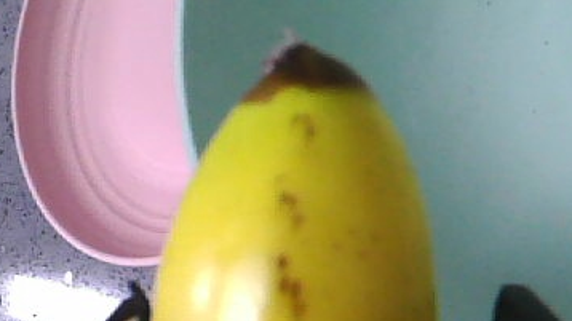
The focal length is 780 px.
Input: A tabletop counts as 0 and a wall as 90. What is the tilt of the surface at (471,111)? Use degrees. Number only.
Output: 35
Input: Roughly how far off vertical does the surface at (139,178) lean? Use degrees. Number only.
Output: 83
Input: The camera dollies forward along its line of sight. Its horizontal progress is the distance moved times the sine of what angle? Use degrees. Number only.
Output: 41
